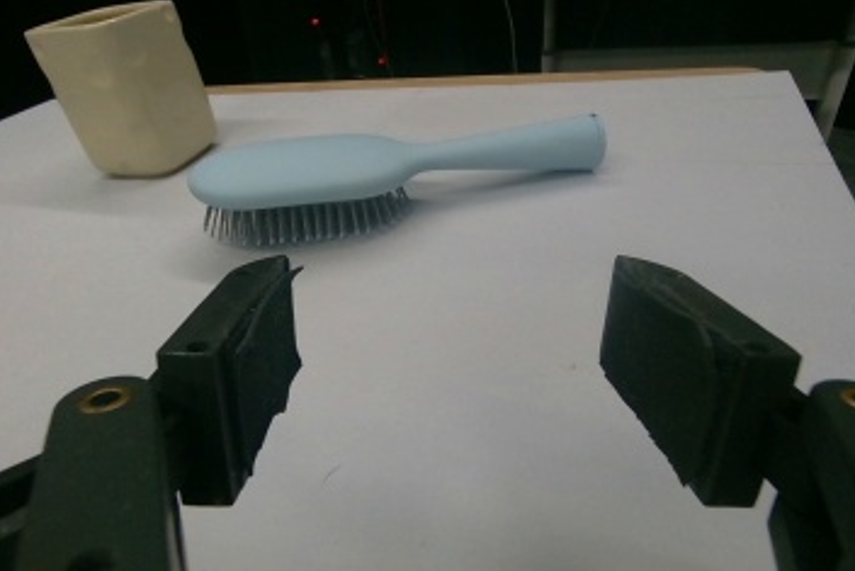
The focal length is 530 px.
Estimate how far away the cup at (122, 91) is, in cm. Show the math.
Actual size ≈ 9.6 cm
Endpoints: (65, 114), (194, 64)
Apparent size = √((194 - 65)² + (114 - 64)²) = 138 px
Depth = focal length × actual size / apparent size = 530 × 9.6 / 138 = 36.9 cm
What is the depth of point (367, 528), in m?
0.148
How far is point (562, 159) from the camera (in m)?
0.289
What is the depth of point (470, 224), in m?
0.274
